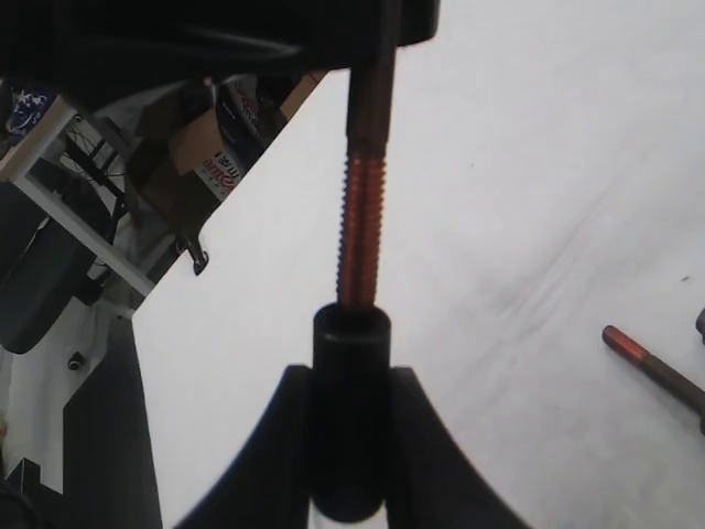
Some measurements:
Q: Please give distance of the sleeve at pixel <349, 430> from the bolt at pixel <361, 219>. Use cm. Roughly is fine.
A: 4cm
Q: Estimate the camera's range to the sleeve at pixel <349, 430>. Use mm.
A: 102mm
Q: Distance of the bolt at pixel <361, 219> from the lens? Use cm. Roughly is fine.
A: 10cm
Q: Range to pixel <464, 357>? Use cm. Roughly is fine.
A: 29cm
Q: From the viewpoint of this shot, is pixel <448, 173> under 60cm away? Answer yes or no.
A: yes
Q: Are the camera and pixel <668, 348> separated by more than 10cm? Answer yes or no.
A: yes
